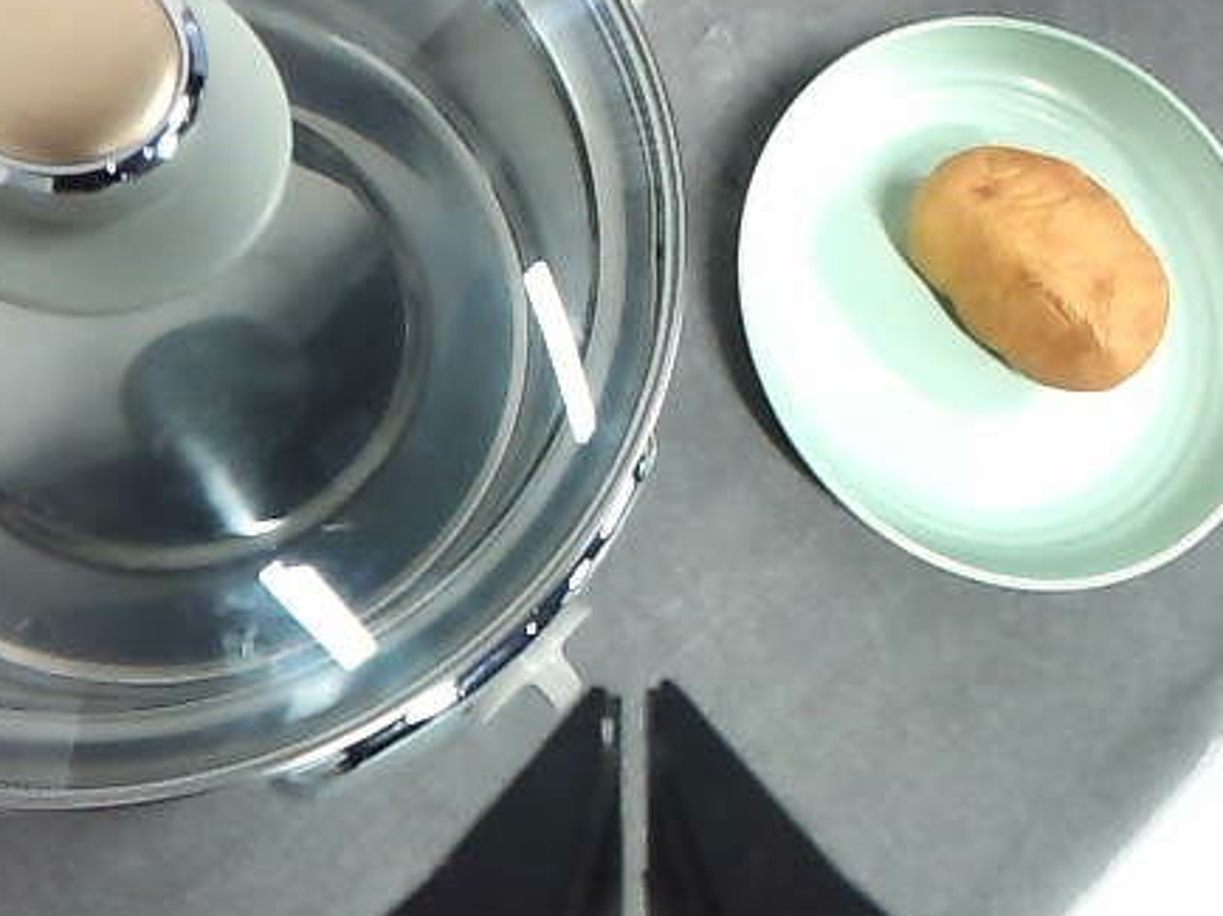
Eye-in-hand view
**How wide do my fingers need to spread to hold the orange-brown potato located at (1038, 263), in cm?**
6.6

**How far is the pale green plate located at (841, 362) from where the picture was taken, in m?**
0.448

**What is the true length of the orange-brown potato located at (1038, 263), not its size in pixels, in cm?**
9.5

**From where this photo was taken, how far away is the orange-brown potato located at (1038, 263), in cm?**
42.0

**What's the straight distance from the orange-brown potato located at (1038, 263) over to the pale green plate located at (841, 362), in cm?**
7.3

